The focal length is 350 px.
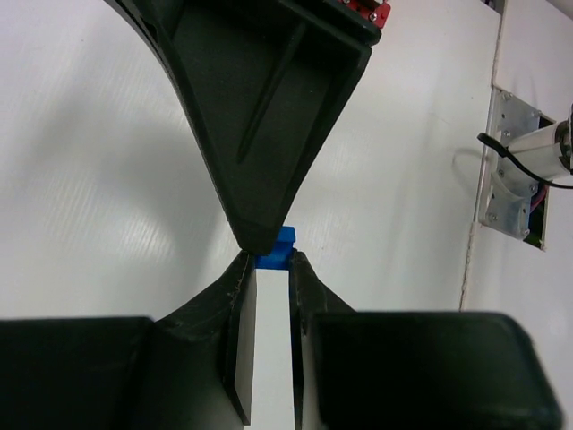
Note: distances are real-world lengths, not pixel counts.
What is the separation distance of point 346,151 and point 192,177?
0.172 metres

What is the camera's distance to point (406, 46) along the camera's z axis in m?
0.445

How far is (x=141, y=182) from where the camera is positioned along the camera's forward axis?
308 mm

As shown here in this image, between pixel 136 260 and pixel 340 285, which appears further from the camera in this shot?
pixel 340 285

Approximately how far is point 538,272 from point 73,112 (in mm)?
577

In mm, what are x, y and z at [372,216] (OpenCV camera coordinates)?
(92, 1, 393)

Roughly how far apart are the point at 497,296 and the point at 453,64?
1.025ft

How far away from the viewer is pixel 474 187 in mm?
458

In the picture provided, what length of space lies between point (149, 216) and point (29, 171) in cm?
9.7

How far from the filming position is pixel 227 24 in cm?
10.7

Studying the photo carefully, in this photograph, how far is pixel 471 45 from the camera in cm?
49.1

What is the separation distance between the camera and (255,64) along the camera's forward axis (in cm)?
11.3

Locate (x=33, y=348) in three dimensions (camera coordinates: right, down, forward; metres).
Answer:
(-0.024, 0.012, 0.032)

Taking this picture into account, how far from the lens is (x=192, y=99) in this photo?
0.109 meters

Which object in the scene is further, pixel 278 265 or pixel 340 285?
pixel 340 285

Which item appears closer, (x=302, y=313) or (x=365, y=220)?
(x=302, y=313)

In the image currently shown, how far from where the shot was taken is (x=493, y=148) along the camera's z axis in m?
0.448

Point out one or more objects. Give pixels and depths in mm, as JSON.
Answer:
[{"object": "little lego", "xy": [279, 248], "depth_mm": 138}]
